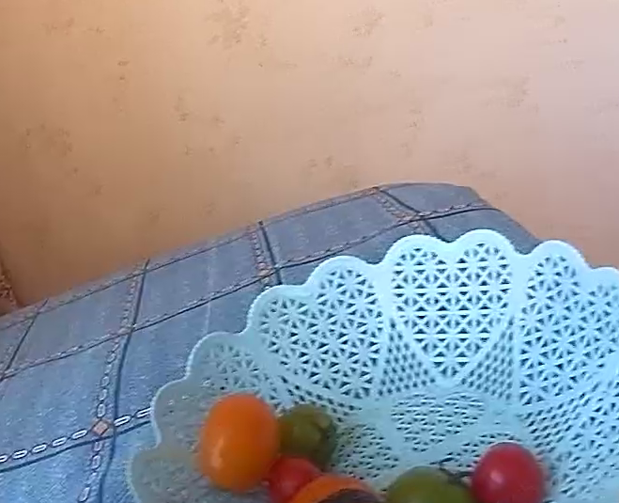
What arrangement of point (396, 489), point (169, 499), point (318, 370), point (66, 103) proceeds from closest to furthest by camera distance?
point (396, 489) → point (169, 499) → point (318, 370) → point (66, 103)

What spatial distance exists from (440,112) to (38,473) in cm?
103.7

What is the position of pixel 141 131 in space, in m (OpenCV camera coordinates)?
(-0.330, -0.249, 1.104)

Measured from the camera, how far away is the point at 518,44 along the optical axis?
1.11 metres

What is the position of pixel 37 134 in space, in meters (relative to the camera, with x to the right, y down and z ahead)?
(-0.548, -0.259, 1.075)

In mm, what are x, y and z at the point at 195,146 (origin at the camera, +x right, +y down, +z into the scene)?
(-224, -215, 1128)

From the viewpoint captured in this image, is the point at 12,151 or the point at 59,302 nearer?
the point at 59,302

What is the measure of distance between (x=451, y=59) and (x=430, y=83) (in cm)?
6.7

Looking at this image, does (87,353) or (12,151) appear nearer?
(87,353)

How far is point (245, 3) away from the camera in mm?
1042

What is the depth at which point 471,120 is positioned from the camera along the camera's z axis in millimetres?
1161

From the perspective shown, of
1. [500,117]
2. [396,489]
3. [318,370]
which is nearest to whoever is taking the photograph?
[396,489]

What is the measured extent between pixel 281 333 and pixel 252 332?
1.5 centimetres

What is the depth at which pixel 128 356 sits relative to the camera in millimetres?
402

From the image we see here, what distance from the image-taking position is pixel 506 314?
0.888 feet

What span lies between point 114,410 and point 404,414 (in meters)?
0.19

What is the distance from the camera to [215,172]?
45.28 inches

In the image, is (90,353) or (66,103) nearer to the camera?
(90,353)

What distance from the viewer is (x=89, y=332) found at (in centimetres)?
47.3

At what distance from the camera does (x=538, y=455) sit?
0.21 meters

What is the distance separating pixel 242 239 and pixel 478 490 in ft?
1.34

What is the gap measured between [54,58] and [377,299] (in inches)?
39.26

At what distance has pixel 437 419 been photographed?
253mm
